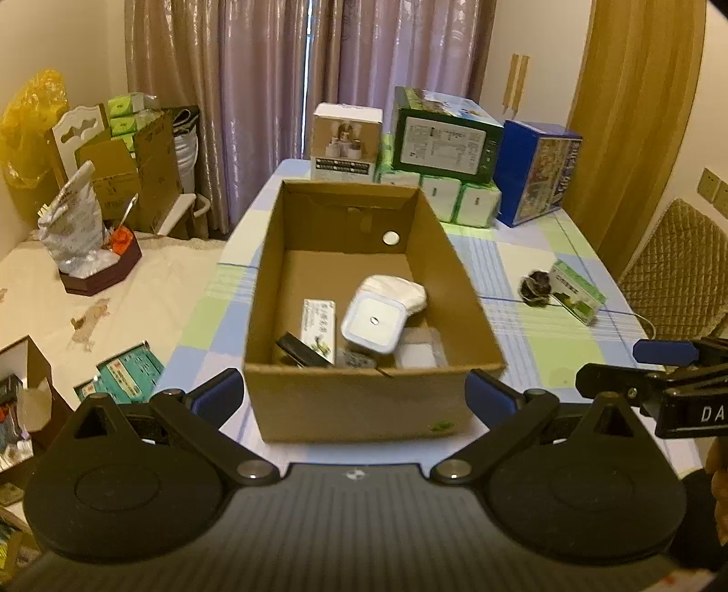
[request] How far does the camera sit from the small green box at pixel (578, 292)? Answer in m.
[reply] ~0.493 meters.
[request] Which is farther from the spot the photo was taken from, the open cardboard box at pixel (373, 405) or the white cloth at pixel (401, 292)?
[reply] The white cloth.
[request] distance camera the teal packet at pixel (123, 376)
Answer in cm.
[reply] ~59.5 centimeters.
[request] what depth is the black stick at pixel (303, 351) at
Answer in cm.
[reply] ~36.8 centimeters.
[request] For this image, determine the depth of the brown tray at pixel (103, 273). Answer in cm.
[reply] ~80.3 centimeters.
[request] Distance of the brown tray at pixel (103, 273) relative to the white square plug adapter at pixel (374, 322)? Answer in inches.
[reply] ~34.6 inches.
